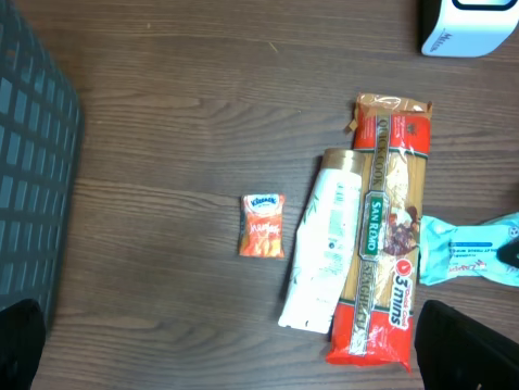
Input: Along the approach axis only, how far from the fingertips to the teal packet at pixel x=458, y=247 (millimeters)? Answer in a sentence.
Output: Looking down the gripper's axis, the fingertips are behind the teal packet at pixel x=458, y=247 by 269 millimeters.
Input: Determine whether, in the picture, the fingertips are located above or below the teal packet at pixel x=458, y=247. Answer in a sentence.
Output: The fingertips appear below the teal packet at pixel x=458, y=247 in the picture.
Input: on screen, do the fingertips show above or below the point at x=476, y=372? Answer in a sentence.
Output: In the picture, the fingertips are above the point at x=476, y=372.
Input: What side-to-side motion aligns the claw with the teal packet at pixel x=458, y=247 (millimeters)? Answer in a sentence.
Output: Centering the tool tip on the teal packet at pixel x=458, y=247 calls for a sideways translation of 272 millimeters to the right.
